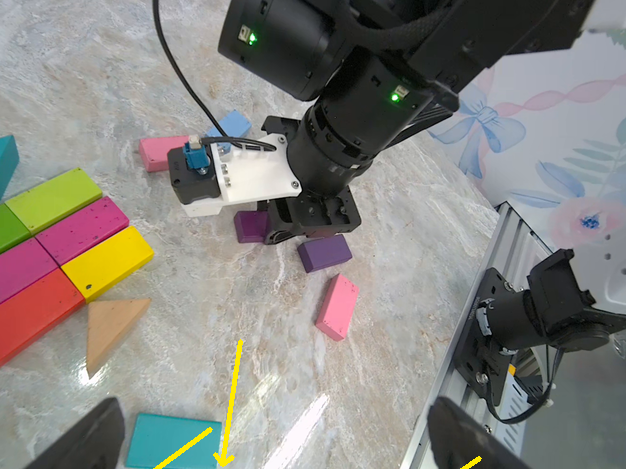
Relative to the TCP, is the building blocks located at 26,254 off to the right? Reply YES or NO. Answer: NO
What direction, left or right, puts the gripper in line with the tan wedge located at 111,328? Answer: left
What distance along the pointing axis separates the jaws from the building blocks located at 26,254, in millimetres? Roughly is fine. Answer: 134 mm
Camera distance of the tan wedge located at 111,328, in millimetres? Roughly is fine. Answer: 221 mm
